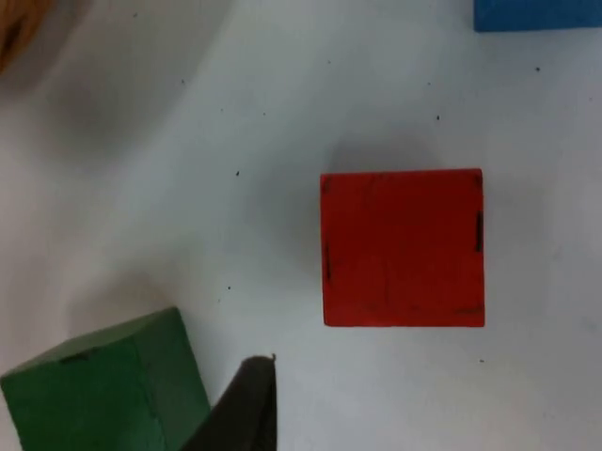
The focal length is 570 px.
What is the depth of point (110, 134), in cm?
23.3
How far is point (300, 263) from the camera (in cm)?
23.0
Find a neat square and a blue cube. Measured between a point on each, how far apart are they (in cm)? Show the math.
Neat square: at (403, 248), depth ~ 17.8 cm
Blue cube: at (536, 14), depth ~ 19.7 cm
Difference in the image plane ~ 9.3 cm
Depth difference = 19.7 - 17.8 = 1.9 cm
Total distance = sqrt(difference in the image plane**2 + depth difference**2) = sqrt(9.3**2 + 1.9**2) = 9.5 cm
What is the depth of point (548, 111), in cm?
21.8
